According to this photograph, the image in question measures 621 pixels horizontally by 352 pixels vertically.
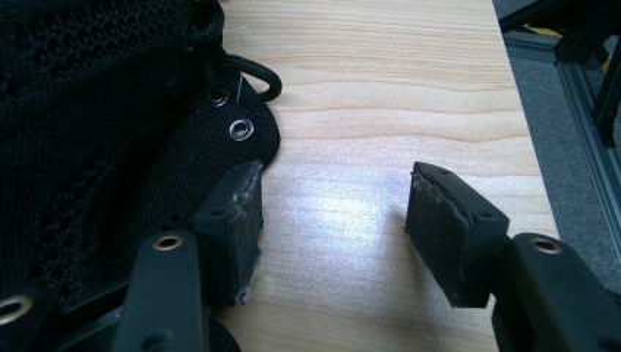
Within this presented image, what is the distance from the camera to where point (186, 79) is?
113 mm

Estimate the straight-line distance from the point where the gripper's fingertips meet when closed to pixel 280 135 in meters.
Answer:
0.03

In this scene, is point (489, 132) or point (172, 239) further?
point (489, 132)

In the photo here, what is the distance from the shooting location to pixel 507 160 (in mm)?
122

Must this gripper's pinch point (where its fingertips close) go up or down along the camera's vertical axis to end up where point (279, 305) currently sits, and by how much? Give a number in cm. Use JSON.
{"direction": "down", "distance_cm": 3.4}

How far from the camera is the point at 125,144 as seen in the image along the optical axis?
0.09 m

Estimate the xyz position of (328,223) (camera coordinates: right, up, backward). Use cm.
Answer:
(0.7, -1.7, -11.0)

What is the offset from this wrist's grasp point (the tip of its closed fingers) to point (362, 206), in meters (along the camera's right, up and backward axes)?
(0.010, -0.004, -0.001)

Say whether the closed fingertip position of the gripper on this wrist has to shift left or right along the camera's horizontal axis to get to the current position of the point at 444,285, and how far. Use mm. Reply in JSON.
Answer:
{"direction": "right", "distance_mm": 23}

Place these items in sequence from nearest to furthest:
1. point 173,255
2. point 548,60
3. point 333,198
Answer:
point 173,255 < point 333,198 < point 548,60

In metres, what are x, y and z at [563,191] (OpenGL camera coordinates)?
(0.560, -0.035, -0.699)

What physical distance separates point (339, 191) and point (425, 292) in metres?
0.04

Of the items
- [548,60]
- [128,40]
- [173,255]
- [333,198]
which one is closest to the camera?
[173,255]

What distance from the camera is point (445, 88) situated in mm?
140

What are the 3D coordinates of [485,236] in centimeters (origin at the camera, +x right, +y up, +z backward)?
(3.6, -1.3, -6.6)

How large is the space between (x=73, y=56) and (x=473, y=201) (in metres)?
0.10

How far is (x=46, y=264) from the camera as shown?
0.07m

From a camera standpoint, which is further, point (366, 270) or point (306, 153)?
point (306, 153)

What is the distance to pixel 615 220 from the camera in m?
0.66

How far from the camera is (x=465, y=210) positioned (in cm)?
6.8

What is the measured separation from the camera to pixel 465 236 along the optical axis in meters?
0.07

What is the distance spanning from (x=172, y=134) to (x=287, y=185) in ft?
0.15

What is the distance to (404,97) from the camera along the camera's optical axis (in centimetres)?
13.7

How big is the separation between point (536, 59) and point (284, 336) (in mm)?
1093

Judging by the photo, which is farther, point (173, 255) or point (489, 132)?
point (489, 132)

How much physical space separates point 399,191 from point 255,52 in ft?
0.31

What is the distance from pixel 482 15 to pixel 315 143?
0.12 metres
